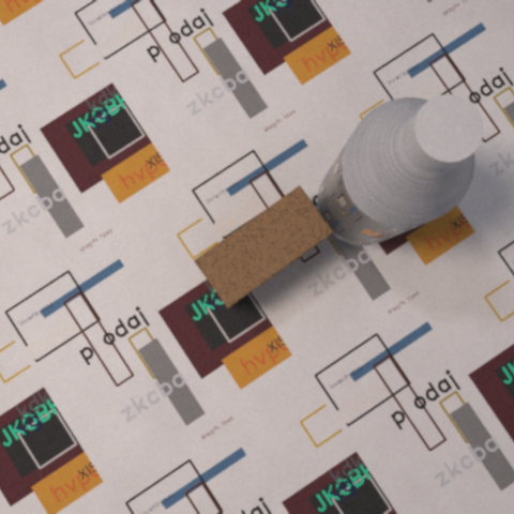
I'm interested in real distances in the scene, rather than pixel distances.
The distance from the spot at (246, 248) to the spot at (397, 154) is 133 mm.
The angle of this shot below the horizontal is 86°.
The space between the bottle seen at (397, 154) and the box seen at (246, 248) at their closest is 8 mm.
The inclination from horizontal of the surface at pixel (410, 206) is 61°.
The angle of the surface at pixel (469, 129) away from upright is 90°.
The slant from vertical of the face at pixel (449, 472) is 90°.
